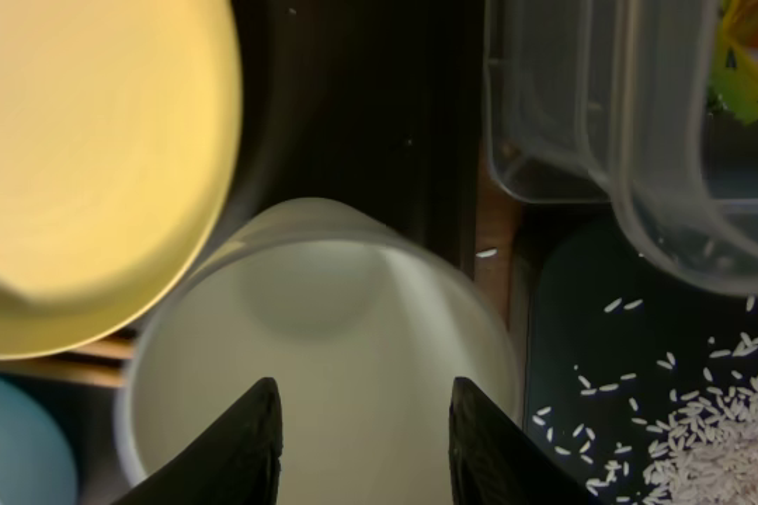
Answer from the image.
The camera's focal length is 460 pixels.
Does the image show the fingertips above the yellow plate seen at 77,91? no
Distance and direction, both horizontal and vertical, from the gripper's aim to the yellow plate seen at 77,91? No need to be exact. left 95 mm and up 57 mm
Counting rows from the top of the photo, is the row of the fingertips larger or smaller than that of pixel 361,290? larger
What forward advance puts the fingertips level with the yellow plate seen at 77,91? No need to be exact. 87 mm
